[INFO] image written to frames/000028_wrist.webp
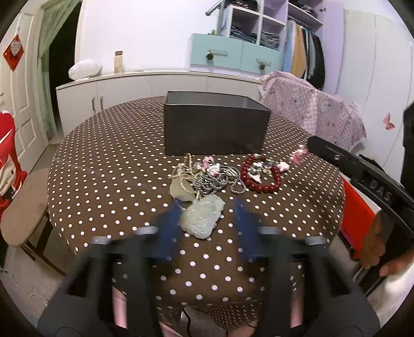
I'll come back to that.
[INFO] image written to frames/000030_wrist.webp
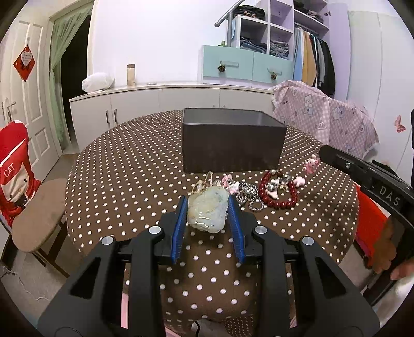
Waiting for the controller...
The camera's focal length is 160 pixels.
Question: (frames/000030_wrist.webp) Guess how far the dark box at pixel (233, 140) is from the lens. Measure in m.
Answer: 0.195 m.

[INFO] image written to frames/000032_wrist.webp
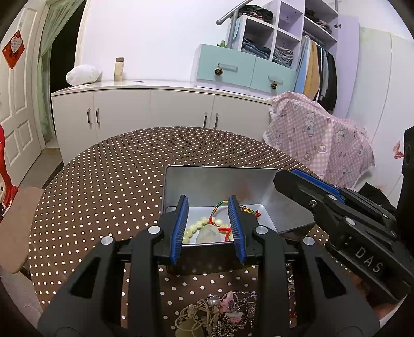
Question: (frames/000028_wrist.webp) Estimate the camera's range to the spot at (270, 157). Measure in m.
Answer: 0.231 m.

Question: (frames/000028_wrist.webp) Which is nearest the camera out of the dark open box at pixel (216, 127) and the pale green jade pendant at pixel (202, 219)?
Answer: The pale green jade pendant.

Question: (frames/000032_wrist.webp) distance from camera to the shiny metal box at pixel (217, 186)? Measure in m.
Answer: 0.191 m.

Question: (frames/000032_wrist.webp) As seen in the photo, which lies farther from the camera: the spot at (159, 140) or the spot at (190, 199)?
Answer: The spot at (159, 140).

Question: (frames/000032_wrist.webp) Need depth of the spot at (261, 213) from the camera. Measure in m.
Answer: 0.207 m.

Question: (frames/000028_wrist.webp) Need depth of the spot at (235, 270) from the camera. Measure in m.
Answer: 0.092 m.

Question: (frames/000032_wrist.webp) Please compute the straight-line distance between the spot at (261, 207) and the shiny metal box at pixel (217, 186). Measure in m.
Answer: 0.079 m.

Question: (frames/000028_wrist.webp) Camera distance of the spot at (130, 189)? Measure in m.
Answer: 0.145 m.

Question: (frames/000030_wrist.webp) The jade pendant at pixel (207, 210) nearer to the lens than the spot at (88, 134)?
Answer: Yep.

